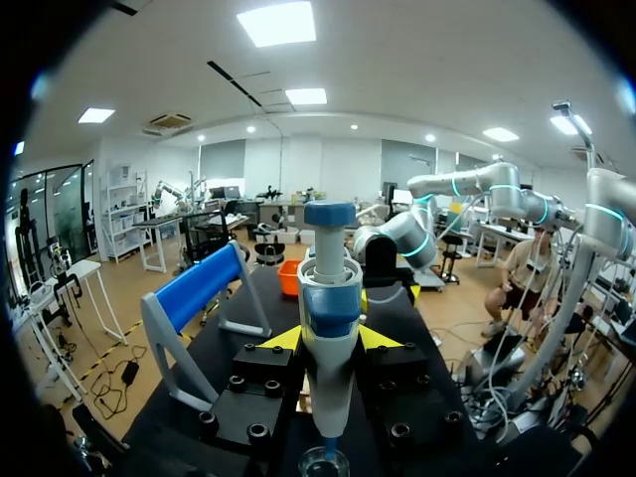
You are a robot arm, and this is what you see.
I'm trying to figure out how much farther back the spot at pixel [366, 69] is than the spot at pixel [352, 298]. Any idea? About 1.73 m.
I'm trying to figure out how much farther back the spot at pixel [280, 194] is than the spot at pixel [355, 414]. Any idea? About 4.48 m.
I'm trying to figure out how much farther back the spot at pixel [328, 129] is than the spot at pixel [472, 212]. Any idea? About 0.69 m.
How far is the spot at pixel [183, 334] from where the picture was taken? About 1.41 m.
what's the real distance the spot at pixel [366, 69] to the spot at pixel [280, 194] About 3.48 m.
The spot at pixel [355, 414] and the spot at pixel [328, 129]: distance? About 5.20 m.
